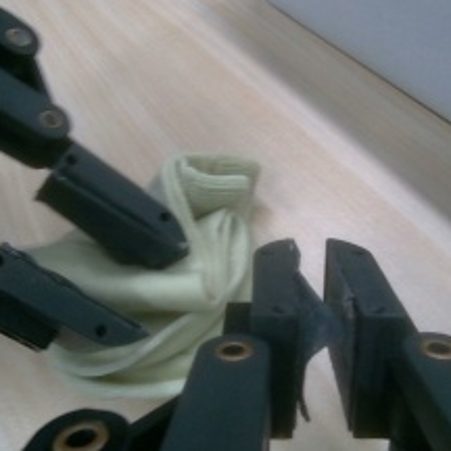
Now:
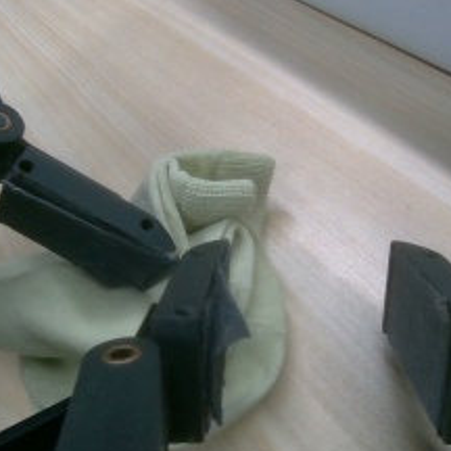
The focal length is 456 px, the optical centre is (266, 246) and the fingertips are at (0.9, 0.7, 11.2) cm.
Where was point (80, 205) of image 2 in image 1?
[112, 196]
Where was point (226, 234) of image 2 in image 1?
[225, 221]
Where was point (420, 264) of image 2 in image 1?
[345, 261]
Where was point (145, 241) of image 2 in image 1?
[162, 231]
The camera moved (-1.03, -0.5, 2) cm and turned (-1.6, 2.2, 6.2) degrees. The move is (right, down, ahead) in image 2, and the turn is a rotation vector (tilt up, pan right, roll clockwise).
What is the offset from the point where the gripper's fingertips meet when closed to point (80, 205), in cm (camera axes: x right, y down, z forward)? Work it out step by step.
In image 1: (112, 196)
Lens distortion: small
Corrected for the turn = (112, 196) rotated by (1.6, -2.2, -6.2) degrees = (86, 200)
Parallax in x = 86 − 80 = 6 px, too small to triangulate
Depth by eye ≈ 8.8 cm
Right of the camera = (x − centre x) × depth / focal length = (80 − 266) × 8.8 / 456 = -3.6 cm
Down from the camera = (y − centre y) × depth / focal length = (205 − 246) × 8.8 / 456 = -0.8 cm
Offset = (right, down, depth) − fingertips = (-3.6, -0.8, 8.8) − (0.9, 0.7, 11.2) = (-4.5, -1.5, -2.4) cm
Between the fingers? no
